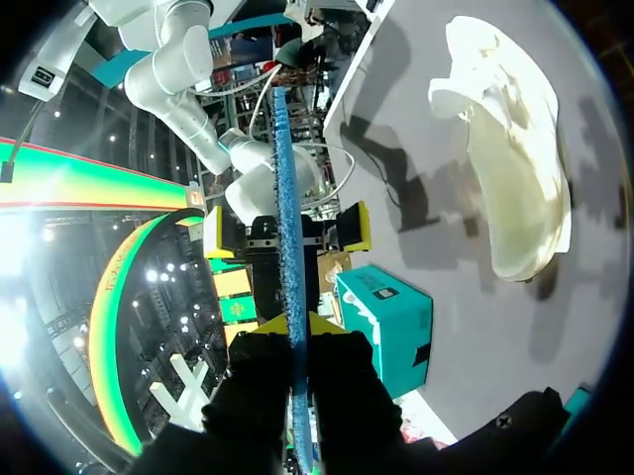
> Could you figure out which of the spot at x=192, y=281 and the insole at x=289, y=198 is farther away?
spot at x=192, y=281
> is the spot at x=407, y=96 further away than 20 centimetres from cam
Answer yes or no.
Yes
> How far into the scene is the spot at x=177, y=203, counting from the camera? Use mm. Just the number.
4429
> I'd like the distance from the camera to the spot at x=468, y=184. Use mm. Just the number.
243
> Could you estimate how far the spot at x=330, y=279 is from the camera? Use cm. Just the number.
312.6
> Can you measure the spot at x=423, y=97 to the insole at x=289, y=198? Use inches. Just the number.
14.2
